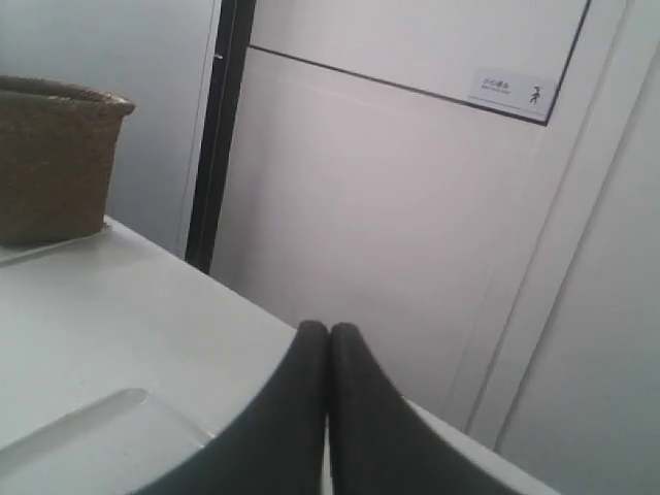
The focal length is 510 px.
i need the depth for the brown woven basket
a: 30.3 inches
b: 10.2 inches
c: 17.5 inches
a
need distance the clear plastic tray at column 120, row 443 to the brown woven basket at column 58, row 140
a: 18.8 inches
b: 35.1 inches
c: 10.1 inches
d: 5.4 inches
a
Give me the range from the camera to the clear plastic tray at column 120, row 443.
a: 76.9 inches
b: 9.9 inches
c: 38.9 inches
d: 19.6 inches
d
